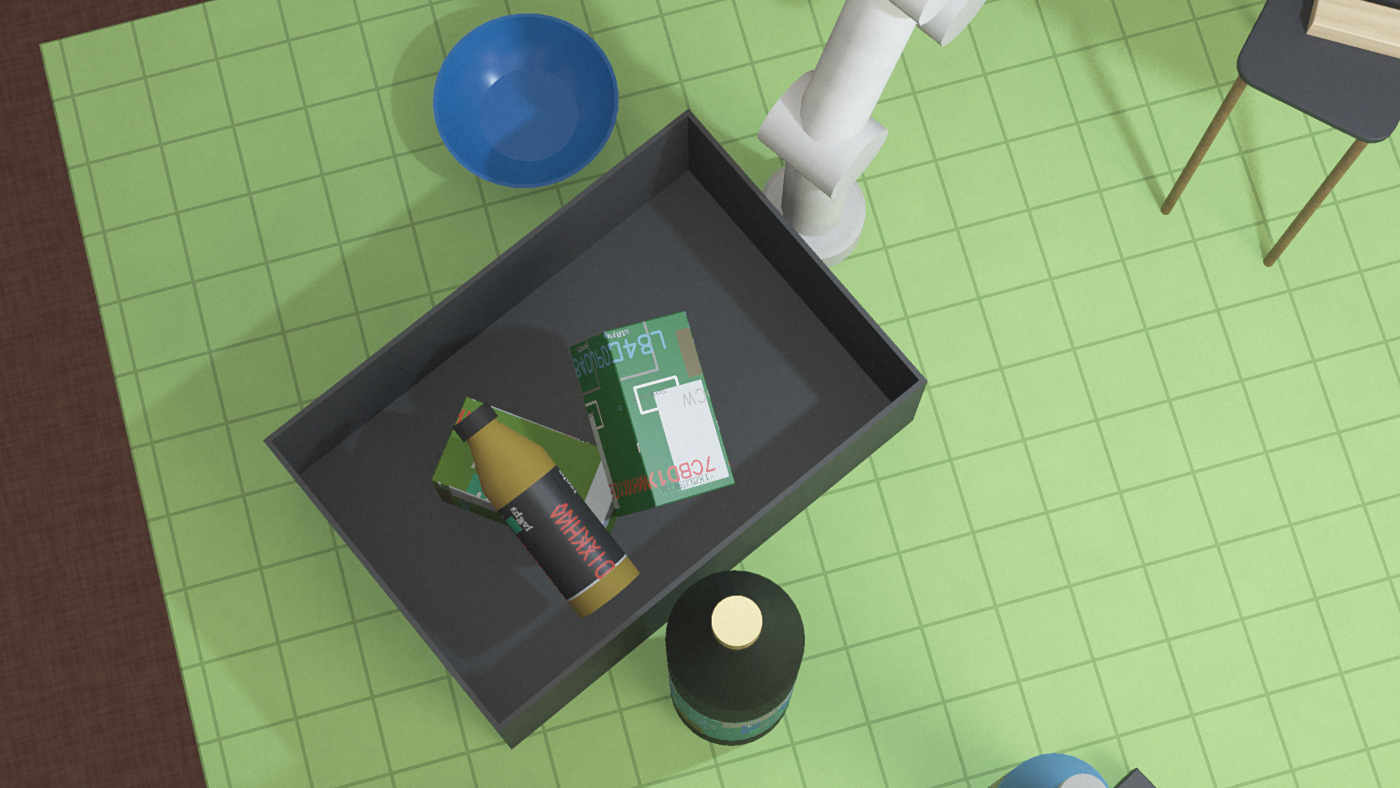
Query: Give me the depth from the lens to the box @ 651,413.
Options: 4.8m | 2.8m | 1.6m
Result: 1.6m
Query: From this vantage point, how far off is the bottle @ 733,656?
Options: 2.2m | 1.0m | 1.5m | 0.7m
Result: 1.5m
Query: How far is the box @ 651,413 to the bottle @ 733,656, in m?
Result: 0.2m
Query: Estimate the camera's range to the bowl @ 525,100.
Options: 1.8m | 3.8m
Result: 1.8m
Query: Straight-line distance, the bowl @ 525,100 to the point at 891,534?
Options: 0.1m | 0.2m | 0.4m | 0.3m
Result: 0.4m
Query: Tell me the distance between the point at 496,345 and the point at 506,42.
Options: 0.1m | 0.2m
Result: 0.2m
